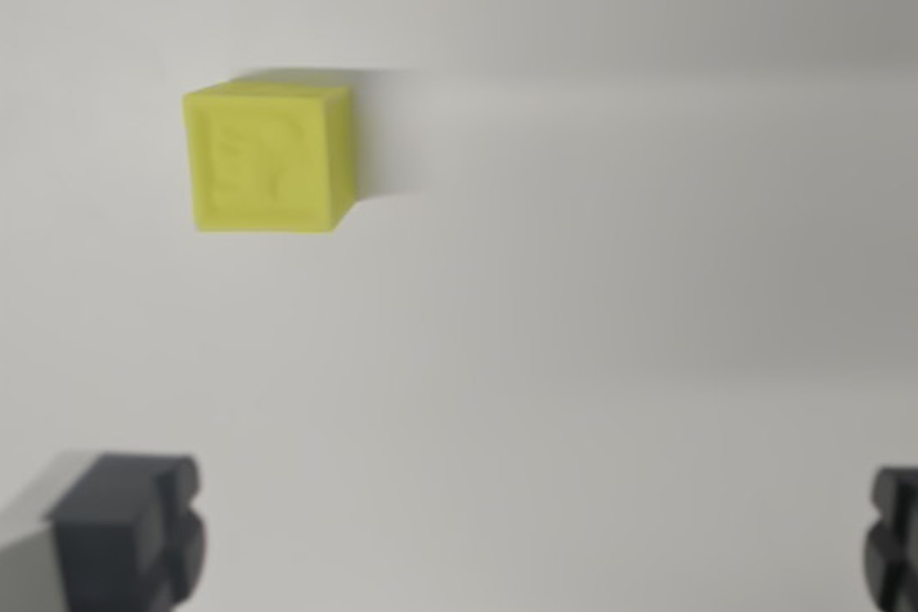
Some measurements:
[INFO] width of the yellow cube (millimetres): 78
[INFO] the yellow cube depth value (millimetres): 339
